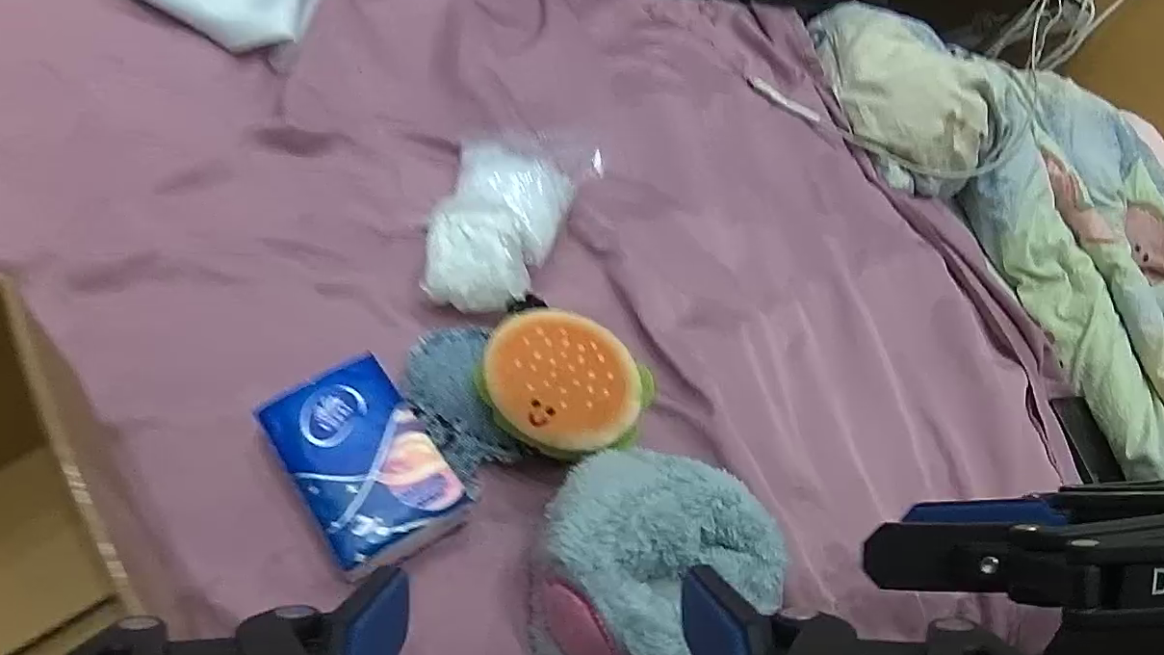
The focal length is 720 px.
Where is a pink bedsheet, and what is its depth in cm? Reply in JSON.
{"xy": [210, 224], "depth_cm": 31.3}
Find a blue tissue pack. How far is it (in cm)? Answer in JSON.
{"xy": [360, 458], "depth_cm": 25.2}
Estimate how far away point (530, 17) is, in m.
0.490
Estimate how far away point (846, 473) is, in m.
0.350
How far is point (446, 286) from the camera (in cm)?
30.9
